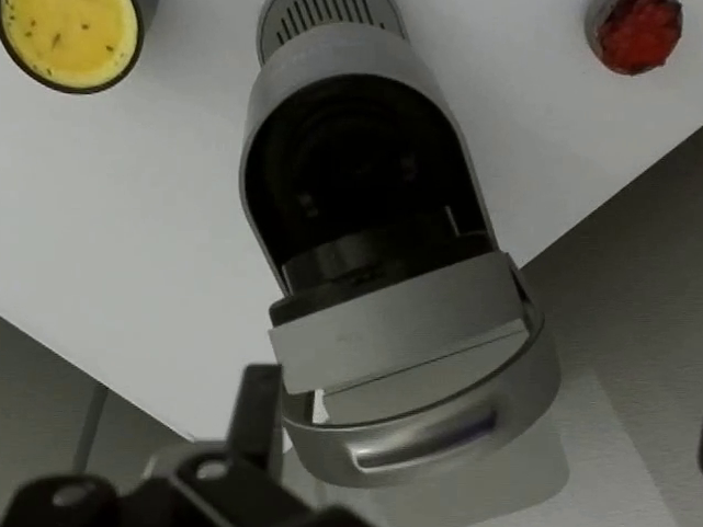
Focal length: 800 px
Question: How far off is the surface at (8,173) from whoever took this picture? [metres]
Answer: 0.664 m

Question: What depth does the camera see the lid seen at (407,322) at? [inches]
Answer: 10.8 in

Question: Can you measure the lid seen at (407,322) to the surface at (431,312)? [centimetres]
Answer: 0.9 cm

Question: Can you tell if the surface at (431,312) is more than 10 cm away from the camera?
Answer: yes

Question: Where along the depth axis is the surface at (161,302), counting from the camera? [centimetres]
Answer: 73.5 cm

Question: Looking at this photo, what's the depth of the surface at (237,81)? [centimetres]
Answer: 63.6 cm

